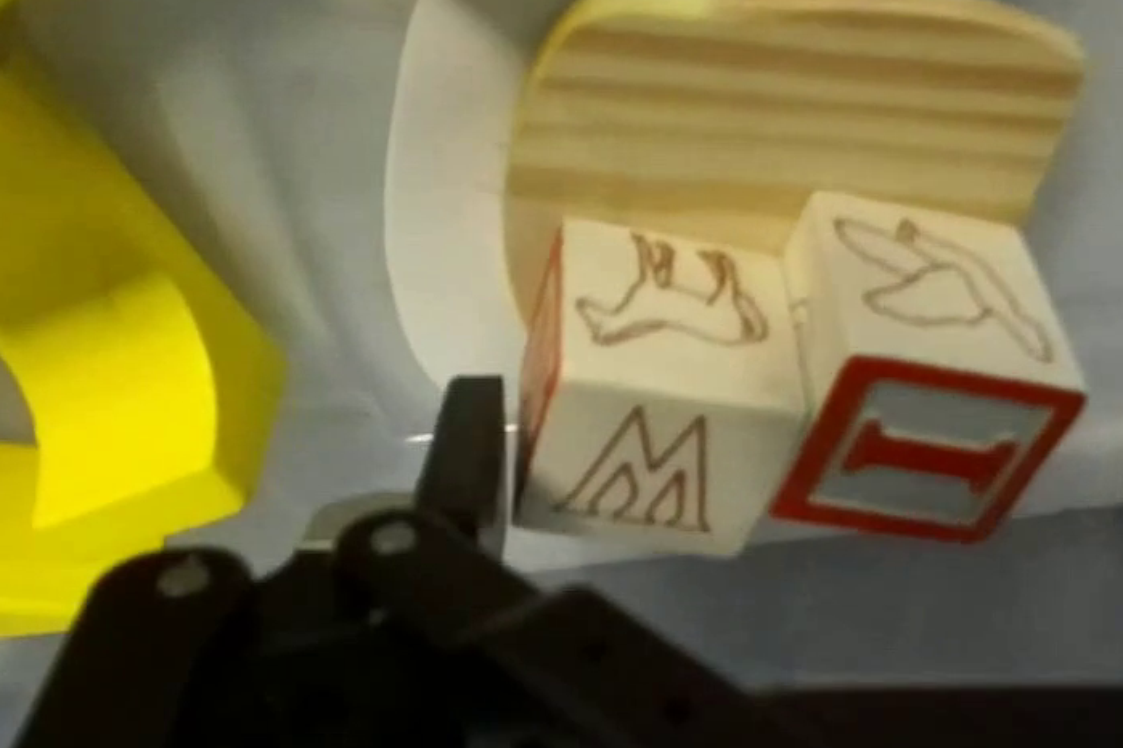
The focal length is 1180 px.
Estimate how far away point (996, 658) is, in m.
0.23
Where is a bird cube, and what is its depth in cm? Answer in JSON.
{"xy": [929, 365], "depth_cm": 13.0}
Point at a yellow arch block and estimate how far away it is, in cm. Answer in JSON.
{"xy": [119, 369], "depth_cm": 16.0}
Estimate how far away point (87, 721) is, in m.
0.09
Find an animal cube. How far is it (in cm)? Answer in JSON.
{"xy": [664, 389], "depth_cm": 13.3}
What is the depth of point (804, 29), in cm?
13.9
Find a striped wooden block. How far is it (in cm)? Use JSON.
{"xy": [792, 100], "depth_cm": 14.3}
